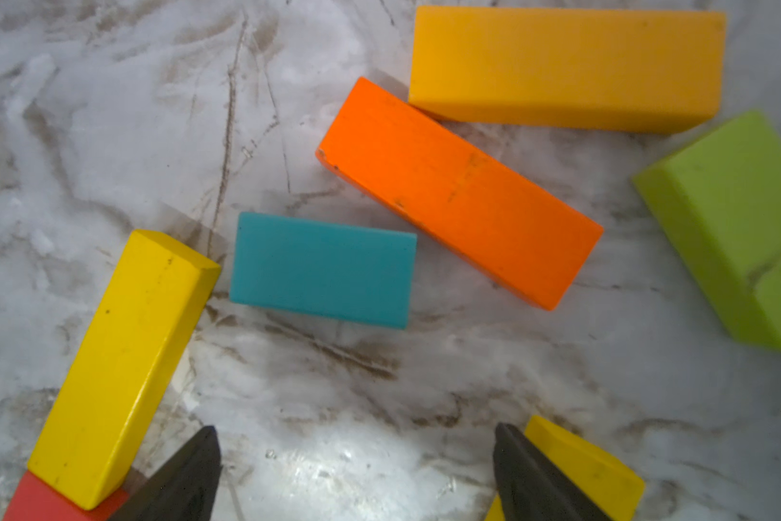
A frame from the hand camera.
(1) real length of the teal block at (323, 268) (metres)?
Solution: 0.06
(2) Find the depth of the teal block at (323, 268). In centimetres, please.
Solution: 11
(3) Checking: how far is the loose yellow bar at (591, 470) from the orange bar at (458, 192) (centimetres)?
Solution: 9
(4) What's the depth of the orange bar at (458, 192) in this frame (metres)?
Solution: 0.10
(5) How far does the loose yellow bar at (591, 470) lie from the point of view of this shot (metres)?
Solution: 0.09
